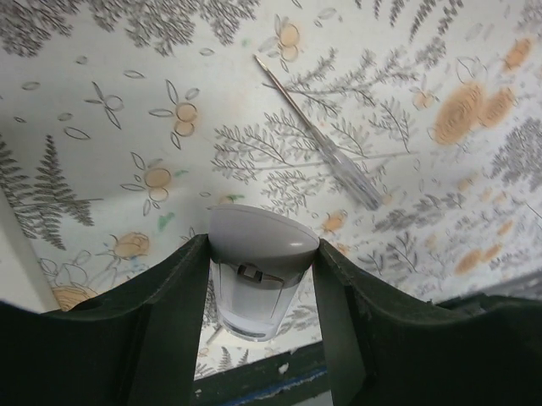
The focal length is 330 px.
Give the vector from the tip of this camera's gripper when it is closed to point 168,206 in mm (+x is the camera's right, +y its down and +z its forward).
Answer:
(-51, -18, 31)

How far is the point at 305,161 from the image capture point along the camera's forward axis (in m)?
0.203

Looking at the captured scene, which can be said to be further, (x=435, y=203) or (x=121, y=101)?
(x=435, y=203)

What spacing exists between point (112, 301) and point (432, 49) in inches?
8.47

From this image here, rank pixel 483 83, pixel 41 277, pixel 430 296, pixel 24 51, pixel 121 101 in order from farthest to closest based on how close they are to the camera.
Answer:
pixel 430 296
pixel 483 83
pixel 41 277
pixel 121 101
pixel 24 51

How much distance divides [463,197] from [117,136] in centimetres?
29.4

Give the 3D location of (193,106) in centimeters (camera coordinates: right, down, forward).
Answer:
(-3.3, -4.7, 15.6)

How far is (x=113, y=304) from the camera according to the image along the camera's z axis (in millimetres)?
75

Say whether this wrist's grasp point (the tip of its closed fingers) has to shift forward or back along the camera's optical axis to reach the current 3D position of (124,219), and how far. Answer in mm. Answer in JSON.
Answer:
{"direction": "forward", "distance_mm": 24}

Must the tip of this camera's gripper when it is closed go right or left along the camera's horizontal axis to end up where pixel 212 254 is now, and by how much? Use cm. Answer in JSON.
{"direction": "left", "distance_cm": 2.2}

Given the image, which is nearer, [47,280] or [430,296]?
[47,280]

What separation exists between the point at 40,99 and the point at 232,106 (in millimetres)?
81

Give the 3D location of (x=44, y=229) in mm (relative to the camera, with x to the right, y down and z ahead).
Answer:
(-106, 11, 158)

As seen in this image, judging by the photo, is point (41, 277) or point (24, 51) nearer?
point (24, 51)

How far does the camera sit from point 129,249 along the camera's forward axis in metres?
0.184

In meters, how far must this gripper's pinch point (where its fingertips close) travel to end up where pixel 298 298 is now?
0.146

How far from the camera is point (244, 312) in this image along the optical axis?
15.8 cm

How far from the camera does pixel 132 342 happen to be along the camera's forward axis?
60 millimetres

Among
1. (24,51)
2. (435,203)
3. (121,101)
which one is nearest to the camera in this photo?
(24,51)

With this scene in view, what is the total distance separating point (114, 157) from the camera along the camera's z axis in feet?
0.505

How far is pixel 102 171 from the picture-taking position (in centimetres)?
15.5

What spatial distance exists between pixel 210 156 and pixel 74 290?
0.107m

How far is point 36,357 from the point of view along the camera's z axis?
40 millimetres

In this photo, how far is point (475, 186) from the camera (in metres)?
0.301

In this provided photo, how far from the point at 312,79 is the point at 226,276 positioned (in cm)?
11.0

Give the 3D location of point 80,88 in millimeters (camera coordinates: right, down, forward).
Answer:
(-74, -48, 133)

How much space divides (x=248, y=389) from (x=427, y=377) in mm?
329
